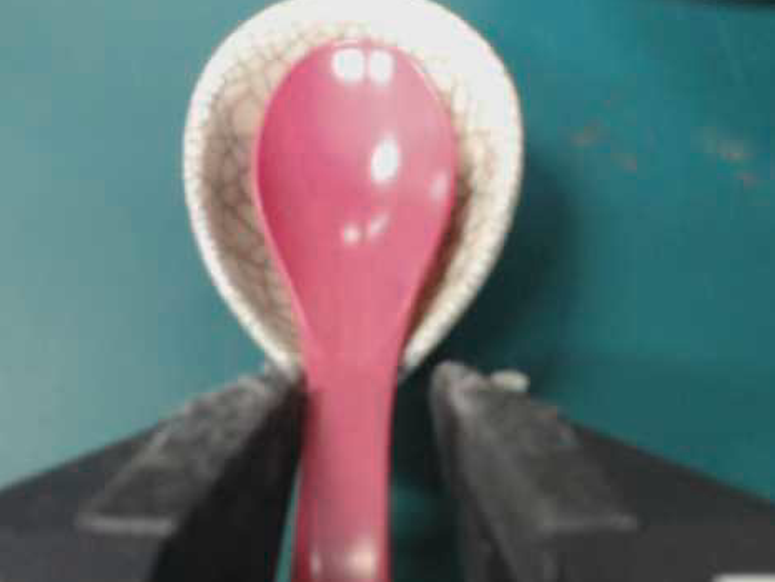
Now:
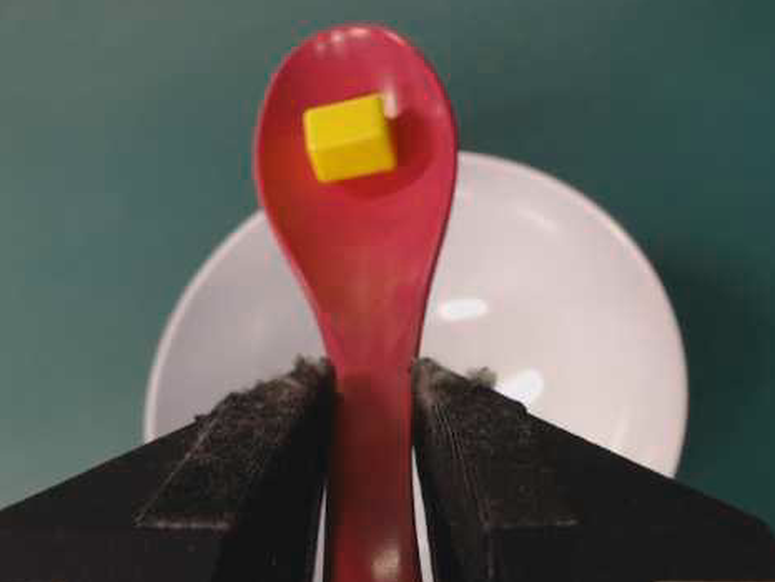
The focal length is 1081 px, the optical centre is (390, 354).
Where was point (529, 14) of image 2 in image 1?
out of view
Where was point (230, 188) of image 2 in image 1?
out of view
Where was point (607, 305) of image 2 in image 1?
out of view
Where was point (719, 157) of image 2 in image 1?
out of view
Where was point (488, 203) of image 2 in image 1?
out of view
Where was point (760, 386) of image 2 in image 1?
out of view
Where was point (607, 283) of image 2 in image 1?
out of view
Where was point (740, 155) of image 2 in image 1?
out of view
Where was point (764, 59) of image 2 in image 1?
out of view
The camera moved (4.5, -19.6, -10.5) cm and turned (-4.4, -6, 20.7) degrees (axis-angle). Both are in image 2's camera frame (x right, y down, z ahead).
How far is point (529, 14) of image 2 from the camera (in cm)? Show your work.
Match in image 1: out of view, so can't triangulate
Depth by eye ≈ 42.6 cm
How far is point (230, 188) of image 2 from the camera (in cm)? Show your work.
Match in image 1: out of view, so can't triangulate
Depth by eye ≈ 42.4 cm
